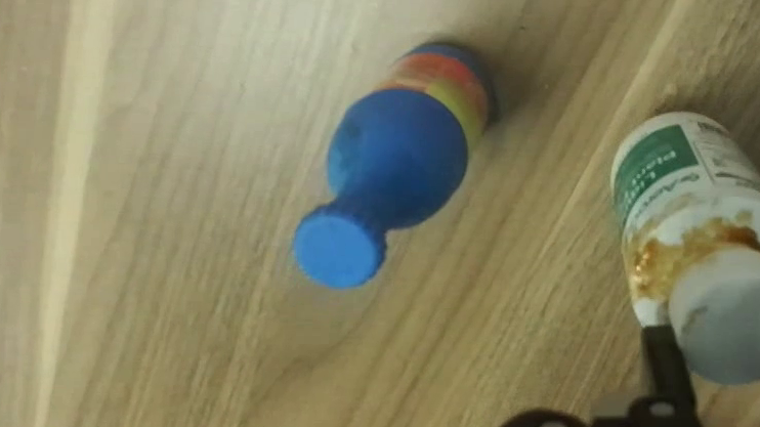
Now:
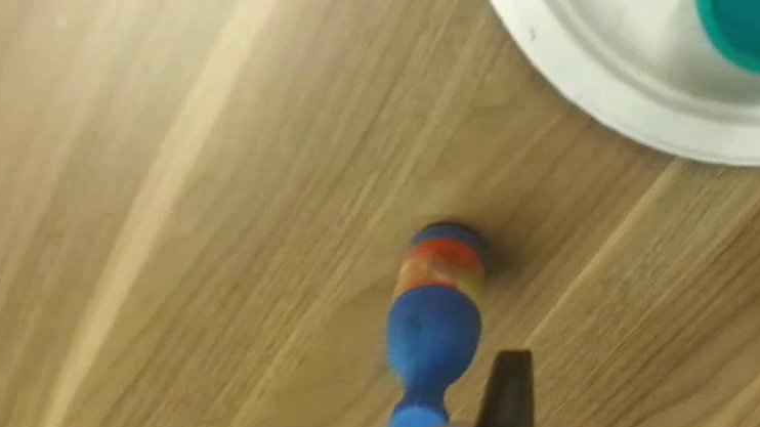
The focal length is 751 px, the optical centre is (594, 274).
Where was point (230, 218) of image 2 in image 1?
[175, 71]
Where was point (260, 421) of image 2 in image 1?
[267, 343]
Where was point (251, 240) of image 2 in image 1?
[205, 98]
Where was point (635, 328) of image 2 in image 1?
hidden
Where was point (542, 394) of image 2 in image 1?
[599, 283]
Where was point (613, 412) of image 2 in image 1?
hidden
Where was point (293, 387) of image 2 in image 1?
[295, 295]
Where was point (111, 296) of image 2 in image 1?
[68, 192]
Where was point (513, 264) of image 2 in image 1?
[532, 95]
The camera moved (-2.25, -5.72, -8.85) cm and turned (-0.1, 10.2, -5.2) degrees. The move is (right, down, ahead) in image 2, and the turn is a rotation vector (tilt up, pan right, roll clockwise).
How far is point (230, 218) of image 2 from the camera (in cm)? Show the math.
Match in image 1: (175, 71)
Lens distortion: small
With the camera's turn undone = (175, 71) rotated by (0.1, -10.2, 5.2) degrees = (2, -5)
Shift in x = 2 − 230 = -228 px
Pixels from centre = 2 − 594 = -592 px
Depth = (focal length × move right − pixels from centre × move ahead) ÷ shift = (751 × (-2.25) − (-592) × (-8.85)) ÷ (-228) = (-1689.75 − 5239.2) ÷ (-228) = -6928.95 ÷ (-228) = 30.4 cm
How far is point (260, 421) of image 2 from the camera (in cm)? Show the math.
Match in image 1: (267, 343)
Lens distortion: small
With the camera's turn undone = (267, 343) rotated by (0.1, -10.2, 5.2) degrees = (87, 309)
Shift in x = 87 − 260 = -173 px
Pixels from centre = 87 − 594 = -507 px
Depth = (focal length × move right − pixels from centre × move ahead) ÷ shift = (751 × (-2.25) − (-507) × (-8.85)) ÷ (-173) = (-1689.75 − 4486.95) ÷ (-173) = -6176.7 ÷ (-173) = 35.7 cm
